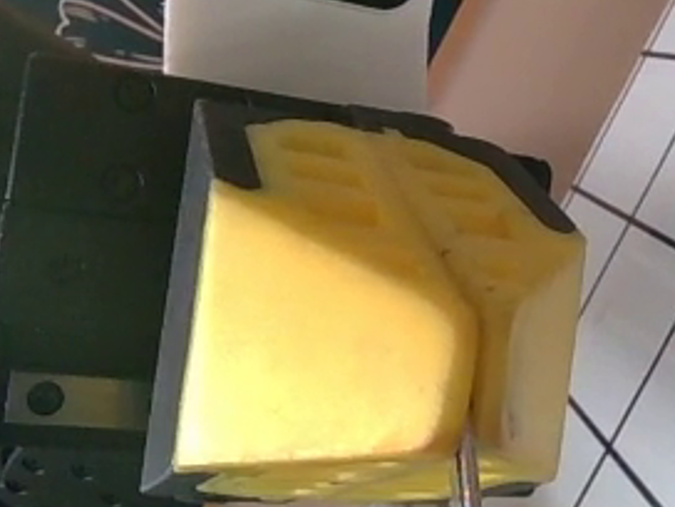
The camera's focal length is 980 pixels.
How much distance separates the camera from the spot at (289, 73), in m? Close to 0.18 m.
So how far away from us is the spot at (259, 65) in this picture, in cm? I'd estimate 18 cm.
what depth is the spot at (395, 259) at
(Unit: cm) Close to 11 cm.
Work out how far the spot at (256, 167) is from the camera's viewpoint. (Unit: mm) Maybe 122 mm.
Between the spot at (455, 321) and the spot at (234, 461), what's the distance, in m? About 0.03 m, straight-line.
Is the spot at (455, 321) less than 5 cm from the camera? No.
